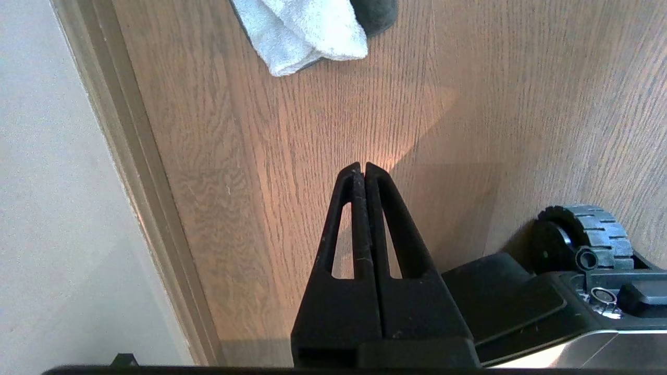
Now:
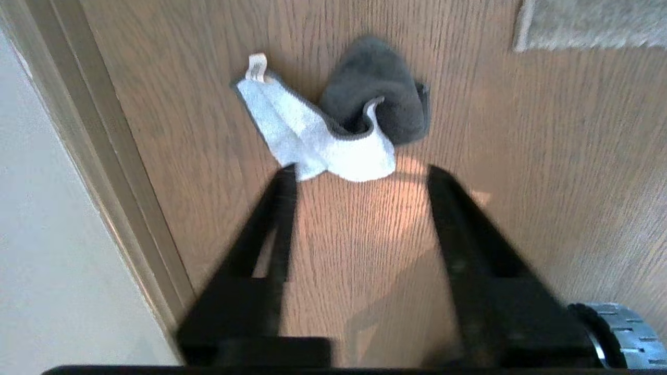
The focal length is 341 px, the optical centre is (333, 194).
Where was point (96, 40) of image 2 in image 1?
out of view
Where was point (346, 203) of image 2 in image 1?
[325, 103]
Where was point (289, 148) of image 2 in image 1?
[270, 39]
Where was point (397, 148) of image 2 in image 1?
[369, 39]
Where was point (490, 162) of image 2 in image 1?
[455, 55]
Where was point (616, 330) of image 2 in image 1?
[579, 216]
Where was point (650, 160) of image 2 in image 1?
[595, 49]
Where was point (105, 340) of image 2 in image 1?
[91, 221]
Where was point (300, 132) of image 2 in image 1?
[280, 11]
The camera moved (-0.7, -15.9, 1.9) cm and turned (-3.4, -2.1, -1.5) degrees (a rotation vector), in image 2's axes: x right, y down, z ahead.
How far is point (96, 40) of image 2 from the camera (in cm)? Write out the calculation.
Same point in image 1: out of view, so can't triangulate
Depth by eye ≈ 32.5 cm
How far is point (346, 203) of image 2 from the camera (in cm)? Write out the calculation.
Same point in image 1: (325, 103)
Lens distortion: small
Corrected for the turn = (325, 103) rotated by (3.4, 2.1, 1.5) degrees = (340, 81)
Disparity in y = 81 - 203 = -122 px
Pixels from centre = 81 - 194 = -113 px
Depth = (focal length × move down - pixels from centre × move ahead) / disparity = (341 × (-15.9) - (-113) × 1.9) / (-122) = (-5421.9 - (-214.7)) / (-122) = -5207.2 / (-122) = 42.7 cm
